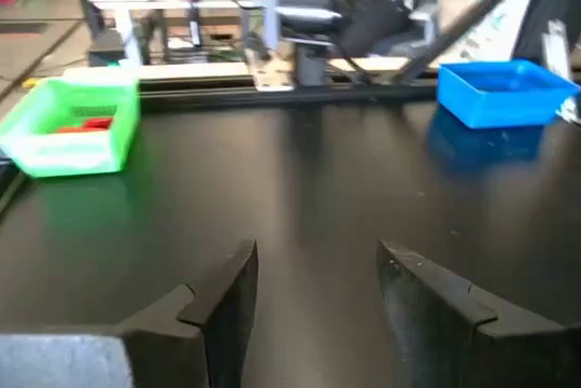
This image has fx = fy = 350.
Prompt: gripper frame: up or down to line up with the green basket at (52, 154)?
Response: down

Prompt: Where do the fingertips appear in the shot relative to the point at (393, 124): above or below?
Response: below

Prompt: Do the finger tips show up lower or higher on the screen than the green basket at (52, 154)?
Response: lower

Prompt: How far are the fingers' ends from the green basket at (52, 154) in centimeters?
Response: 34.8 cm

